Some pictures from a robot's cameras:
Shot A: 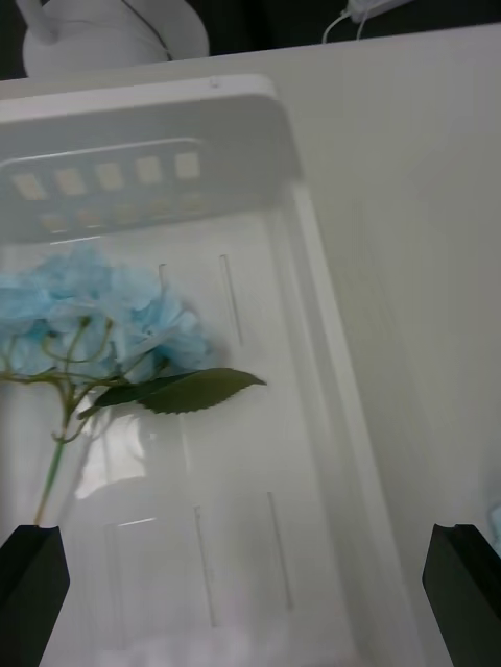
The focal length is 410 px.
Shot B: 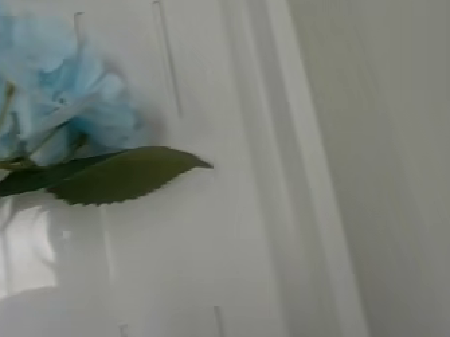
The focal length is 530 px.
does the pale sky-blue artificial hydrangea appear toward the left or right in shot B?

left

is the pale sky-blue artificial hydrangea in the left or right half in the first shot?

left

